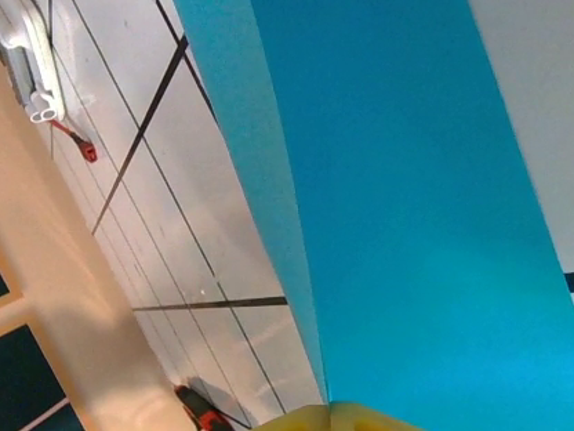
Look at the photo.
Input: What depth does the camera see the paper @ (428, 173) at?
(a) 3.5 cm
(b) 5.6 cm
(c) 9.0 cm
(d) 2.1 cm
Output: c
Input: I need to know: is the point at (156, 293) over 27 cm from the camera?
(a) Yes
(b) No
Output: a
Input: Which is closest to the camera between the point at (42, 358) and the point at (468, 220)?
(a) the point at (468, 220)
(b) the point at (42, 358)
Output: a
Input: Say the depth of the point at (467, 220).
(a) 9.1 cm
(b) 4.7 cm
(c) 2.4 cm
Output: a
Input: Farther one, the point at (102, 71) or the point at (444, 89)?
(a) the point at (102, 71)
(b) the point at (444, 89)
Output: a
